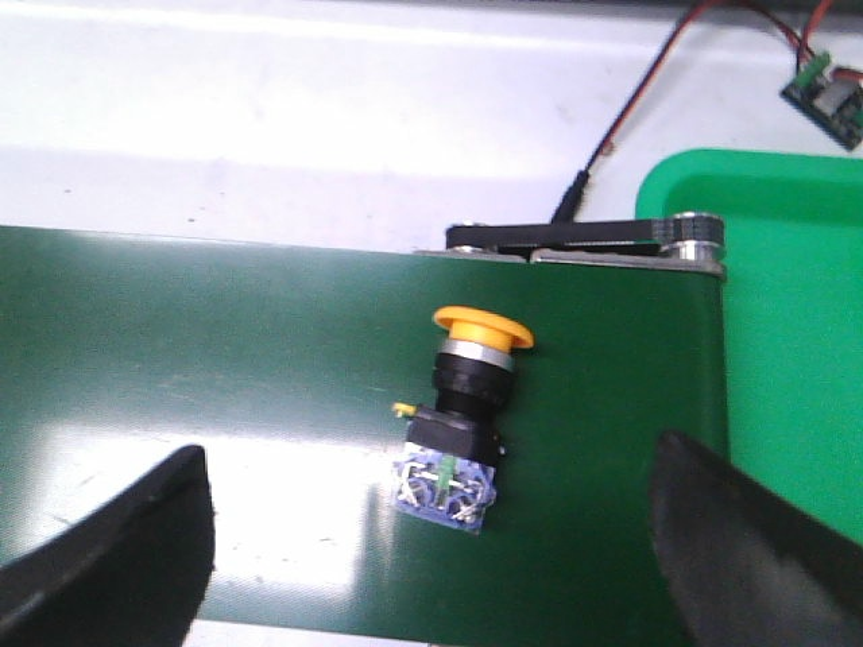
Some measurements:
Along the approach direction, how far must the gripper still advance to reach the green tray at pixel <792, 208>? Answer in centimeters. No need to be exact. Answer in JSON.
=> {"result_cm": 24}
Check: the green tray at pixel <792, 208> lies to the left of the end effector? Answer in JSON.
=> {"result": false}
